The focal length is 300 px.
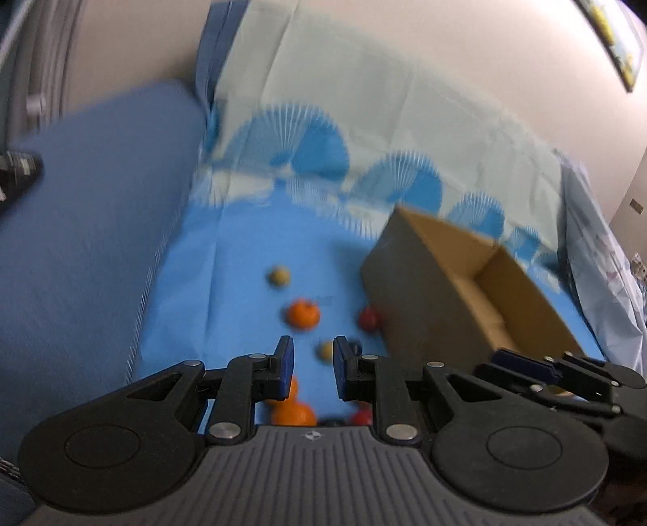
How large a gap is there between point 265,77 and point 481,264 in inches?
23.20

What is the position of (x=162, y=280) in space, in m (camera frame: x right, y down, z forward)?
(-0.188, 0.012, 0.334)

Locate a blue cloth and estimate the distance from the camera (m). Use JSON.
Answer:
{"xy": [242, 283], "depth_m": 0.380}

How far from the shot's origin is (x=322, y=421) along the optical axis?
271 mm

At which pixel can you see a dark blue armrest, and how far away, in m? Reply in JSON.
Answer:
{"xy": [81, 243], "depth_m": 0.138}

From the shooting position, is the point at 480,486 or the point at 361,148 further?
the point at 361,148

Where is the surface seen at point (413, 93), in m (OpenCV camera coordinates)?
(0.232, -0.423, 0.604)

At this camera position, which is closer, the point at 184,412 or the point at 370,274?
the point at 184,412

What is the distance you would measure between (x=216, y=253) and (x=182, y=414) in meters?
0.357

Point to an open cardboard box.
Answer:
(465, 299)

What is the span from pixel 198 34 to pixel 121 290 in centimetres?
73.8

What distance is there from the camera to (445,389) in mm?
76

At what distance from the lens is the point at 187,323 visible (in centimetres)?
29.3

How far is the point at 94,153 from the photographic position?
7.20 inches

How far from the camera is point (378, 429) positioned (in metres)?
0.061

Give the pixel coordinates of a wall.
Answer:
[404, 41]

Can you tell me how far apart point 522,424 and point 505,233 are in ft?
3.404

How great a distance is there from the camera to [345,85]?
565 mm

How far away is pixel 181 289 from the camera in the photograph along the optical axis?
33.0 centimetres

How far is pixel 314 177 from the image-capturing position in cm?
65.7

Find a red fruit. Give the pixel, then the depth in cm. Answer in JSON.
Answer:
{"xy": [368, 318], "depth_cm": 39.7}

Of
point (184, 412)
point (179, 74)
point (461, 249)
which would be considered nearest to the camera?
point (184, 412)
